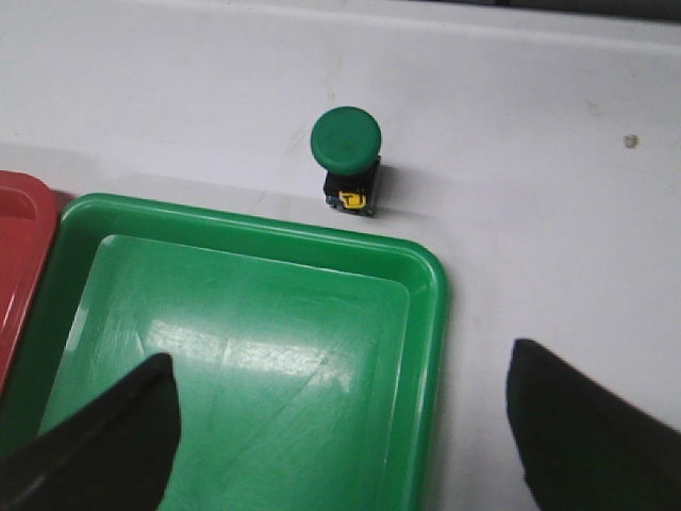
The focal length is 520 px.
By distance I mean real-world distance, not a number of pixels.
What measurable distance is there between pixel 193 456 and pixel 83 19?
1.105 ft

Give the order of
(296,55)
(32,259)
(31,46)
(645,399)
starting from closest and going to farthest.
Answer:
1. (645,399)
2. (32,259)
3. (296,55)
4. (31,46)

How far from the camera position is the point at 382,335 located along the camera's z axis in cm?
32.0

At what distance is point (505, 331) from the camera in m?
0.314

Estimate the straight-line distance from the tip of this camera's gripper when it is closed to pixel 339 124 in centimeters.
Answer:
19.0

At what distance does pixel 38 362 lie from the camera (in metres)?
0.321

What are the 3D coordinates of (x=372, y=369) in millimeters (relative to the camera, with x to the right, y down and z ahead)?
(21, 76, 315)

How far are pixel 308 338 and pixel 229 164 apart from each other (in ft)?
0.434

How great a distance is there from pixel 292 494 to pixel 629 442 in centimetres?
26.2

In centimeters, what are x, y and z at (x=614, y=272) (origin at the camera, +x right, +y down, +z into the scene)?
(16.8, 1.7, 31.9)

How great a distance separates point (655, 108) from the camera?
0.344 meters

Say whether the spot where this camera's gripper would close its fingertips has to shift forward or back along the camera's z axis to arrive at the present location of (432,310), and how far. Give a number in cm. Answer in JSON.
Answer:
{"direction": "forward", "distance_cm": 18.0}

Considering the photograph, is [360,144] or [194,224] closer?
[360,144]

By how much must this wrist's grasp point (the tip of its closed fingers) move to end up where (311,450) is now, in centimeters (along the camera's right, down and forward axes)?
(-1.8, 8.8, 18.9)

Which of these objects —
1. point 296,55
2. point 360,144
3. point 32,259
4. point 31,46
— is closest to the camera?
point 360,144

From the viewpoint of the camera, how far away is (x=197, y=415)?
12.51 inches

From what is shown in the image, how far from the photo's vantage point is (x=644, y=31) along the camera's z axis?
35.9 cm

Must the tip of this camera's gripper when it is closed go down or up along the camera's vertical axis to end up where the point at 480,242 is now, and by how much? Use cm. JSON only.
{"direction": "up", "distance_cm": 3.3}

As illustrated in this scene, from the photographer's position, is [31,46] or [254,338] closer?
[254,338]

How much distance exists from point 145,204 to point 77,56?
0.522 feet

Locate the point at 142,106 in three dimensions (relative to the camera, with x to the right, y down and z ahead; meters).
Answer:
(-0.142, -0.099, 0.385)

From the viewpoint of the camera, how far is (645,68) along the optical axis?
1.155ft

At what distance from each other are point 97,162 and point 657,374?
384mm

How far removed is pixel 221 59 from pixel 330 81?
0.084 meters

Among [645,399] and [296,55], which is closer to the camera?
[645,399]

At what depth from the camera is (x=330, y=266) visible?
0.332 metres

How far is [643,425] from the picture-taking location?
0.258 ft
